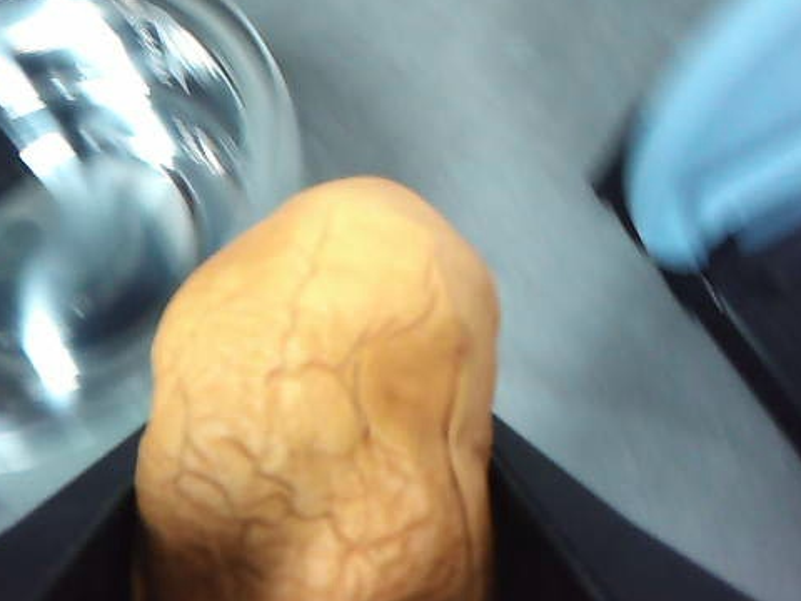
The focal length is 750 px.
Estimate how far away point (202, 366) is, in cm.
9.2
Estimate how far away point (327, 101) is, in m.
0.460
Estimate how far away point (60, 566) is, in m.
0.079
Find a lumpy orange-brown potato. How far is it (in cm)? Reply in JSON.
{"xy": [326, 424], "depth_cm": 8.7}
